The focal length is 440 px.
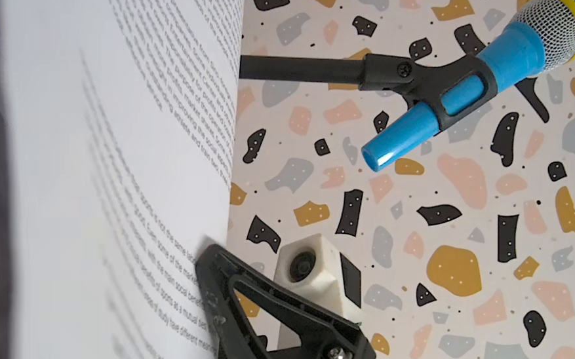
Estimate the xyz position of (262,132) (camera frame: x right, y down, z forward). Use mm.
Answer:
(-34, -46, 544)

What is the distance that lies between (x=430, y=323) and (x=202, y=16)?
457 millimetres

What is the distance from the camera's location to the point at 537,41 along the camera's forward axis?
0.36 meters

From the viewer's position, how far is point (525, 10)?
14.51 inches

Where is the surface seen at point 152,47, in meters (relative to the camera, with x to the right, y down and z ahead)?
(-0.042, -0.036, 0.138)

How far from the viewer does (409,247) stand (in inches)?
21.25

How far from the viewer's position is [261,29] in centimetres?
57.1

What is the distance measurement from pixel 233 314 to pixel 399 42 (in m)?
0.50

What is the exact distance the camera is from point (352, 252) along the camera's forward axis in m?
0.53

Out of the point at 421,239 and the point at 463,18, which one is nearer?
the point at 421,239

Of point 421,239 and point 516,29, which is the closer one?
point 516,29

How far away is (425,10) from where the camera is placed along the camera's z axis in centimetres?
60.1

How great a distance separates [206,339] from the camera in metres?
0.15

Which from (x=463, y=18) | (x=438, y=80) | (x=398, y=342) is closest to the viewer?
(x=438, y=80)

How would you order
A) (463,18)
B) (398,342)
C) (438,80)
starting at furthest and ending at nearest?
(463,18), (398,342), (438,80)

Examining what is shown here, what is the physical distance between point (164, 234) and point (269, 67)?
23.8 centimetres

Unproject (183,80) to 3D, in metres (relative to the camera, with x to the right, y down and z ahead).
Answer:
(-0.036, -0.030, 0.154)

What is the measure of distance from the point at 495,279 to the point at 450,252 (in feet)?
0.20

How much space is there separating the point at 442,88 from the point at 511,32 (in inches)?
2.33

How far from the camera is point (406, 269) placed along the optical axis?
21.01 inches

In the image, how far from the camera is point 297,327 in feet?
0.58
